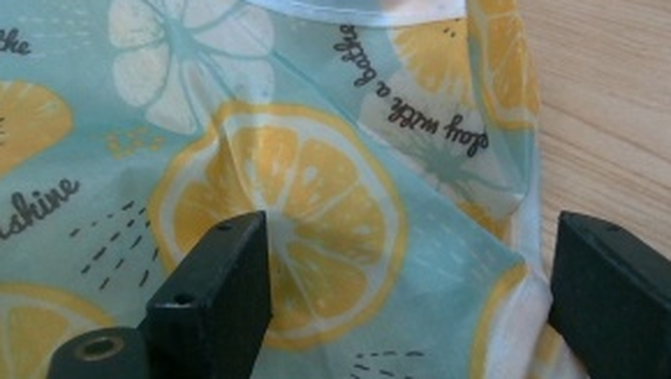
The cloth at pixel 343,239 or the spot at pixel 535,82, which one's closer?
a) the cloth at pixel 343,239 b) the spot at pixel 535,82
a
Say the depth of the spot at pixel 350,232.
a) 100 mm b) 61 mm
a
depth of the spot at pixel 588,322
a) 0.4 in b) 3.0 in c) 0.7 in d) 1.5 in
b
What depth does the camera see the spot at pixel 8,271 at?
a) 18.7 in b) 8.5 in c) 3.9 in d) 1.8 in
c
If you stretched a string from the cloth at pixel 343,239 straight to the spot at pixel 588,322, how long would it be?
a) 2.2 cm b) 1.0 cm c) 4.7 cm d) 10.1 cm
c
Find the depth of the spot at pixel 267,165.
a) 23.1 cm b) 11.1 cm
b
